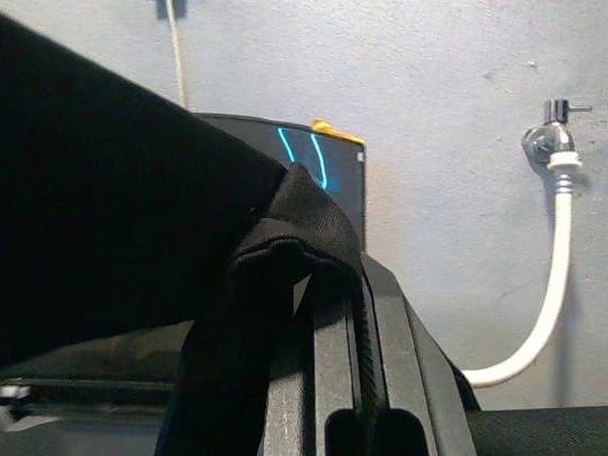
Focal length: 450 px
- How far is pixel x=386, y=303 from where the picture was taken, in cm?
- approximately 8.2 centimeters
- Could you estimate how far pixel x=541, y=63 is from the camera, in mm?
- approximately 564 millimeters
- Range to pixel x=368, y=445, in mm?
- approximately 66 millimeters
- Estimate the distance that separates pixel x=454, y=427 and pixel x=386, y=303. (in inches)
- approximately 0.9 inches
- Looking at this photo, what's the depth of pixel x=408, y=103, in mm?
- approximately 603 millimeters
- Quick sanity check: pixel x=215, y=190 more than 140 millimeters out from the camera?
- nope
